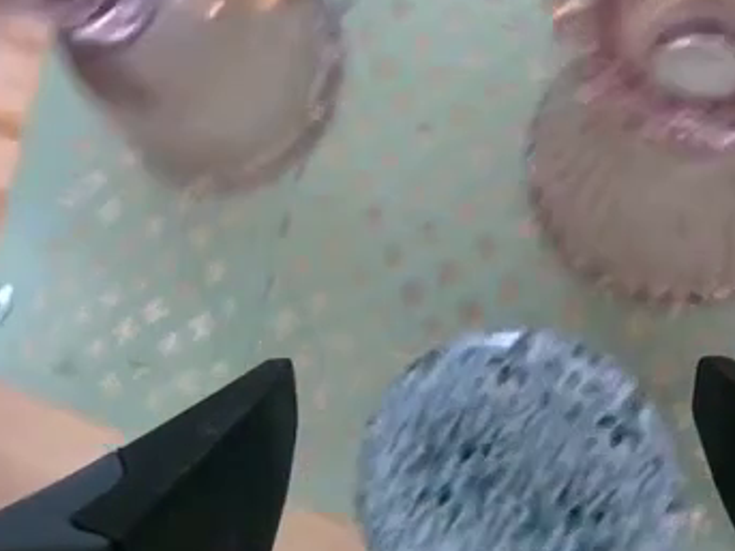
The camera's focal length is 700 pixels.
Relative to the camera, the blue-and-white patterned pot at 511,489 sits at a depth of 12.6 cm.
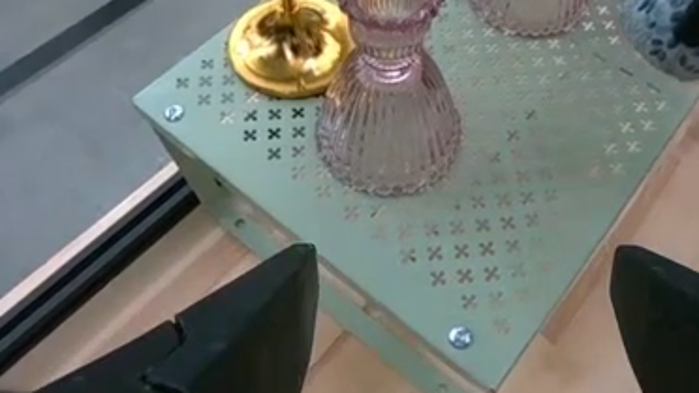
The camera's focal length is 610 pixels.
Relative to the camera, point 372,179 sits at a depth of 27.0 cm.
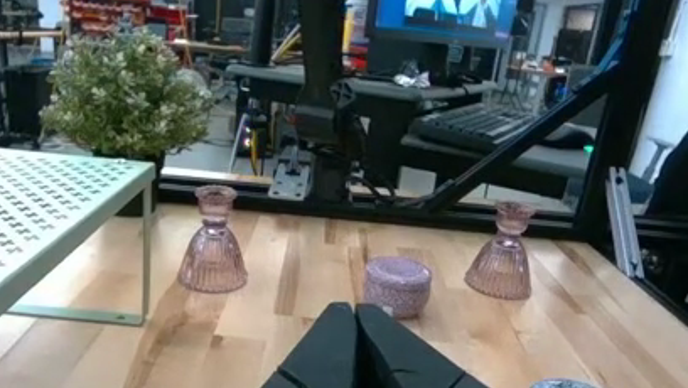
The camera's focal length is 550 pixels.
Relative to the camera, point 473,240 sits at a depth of 67.6 cm.
